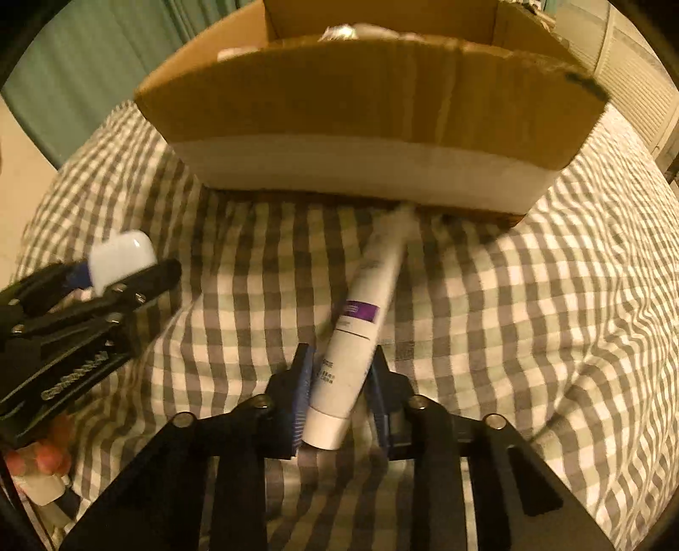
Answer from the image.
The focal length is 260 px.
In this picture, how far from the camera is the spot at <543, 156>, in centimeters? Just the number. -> 7.0
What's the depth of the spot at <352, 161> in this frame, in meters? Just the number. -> 0.105
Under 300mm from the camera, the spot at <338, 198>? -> yes
